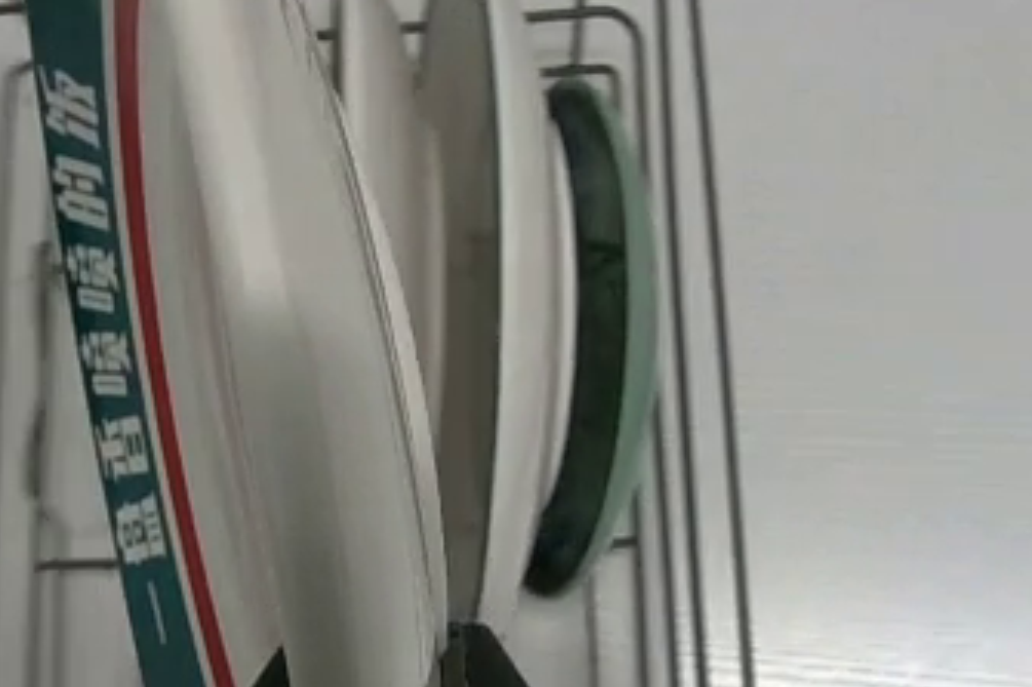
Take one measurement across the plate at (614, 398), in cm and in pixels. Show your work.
Actual size ~ 11.9 cm
Edge pixels: (588, 564), (609, 102)
Size in pixels = sqrt((609 - 588)**2 + (564 - 102)**2) = 462 px
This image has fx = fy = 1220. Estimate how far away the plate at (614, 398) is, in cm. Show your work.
Distance = focal length * actual size / size in pixels = 1220 * 11.9 / 462 = 31.4 cm
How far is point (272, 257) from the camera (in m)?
0.085
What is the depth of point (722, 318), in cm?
42.3
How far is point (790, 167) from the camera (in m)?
0.434
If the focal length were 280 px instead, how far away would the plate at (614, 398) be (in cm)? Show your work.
Distance = focal length * actual size / size in pixels = 280 * 11.9 / 462 = 7.2 cm
